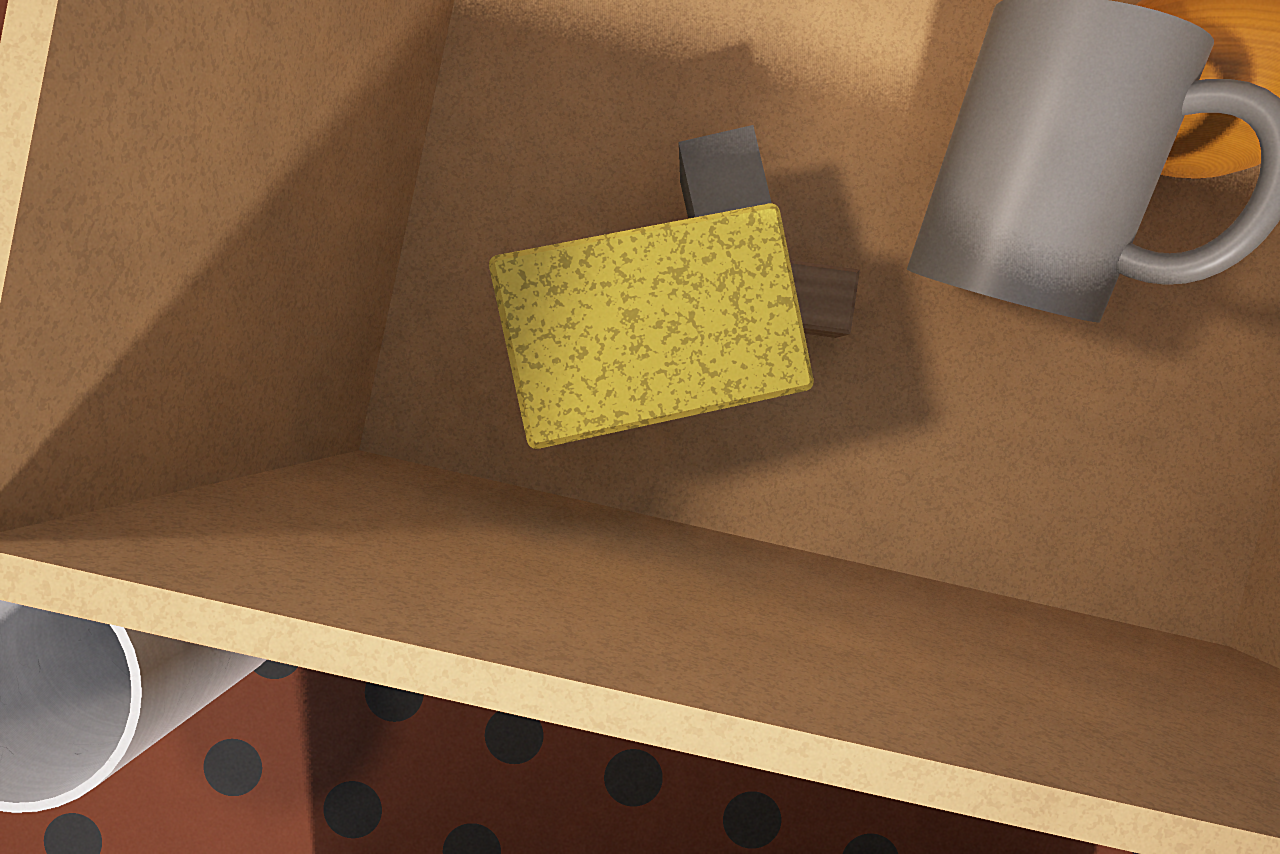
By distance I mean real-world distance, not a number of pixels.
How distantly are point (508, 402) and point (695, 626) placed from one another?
184 mm

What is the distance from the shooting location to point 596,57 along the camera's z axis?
0.36 m

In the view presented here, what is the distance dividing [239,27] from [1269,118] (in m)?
0.29

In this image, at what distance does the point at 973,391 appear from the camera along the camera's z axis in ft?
1.20

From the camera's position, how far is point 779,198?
362 mm

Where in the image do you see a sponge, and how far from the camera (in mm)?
(651, 324), 272 mm

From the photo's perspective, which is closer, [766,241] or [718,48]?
[766,241]

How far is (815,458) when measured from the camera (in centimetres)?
36.7

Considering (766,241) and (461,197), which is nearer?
(766,241)

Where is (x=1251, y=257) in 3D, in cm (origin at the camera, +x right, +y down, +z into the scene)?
(25.8, -7.2, 36.3)

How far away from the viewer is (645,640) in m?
0.18

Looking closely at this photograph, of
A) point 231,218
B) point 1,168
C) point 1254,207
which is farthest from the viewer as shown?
point 1254,207

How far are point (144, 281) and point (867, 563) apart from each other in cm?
28.9

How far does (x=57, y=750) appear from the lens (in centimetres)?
29.5

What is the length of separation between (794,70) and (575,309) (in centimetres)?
16.7

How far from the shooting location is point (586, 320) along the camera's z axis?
0.883 ft

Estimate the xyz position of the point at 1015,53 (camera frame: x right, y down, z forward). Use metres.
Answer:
(0.119, -0.118, 0.272)

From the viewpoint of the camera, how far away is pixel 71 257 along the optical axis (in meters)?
0.16
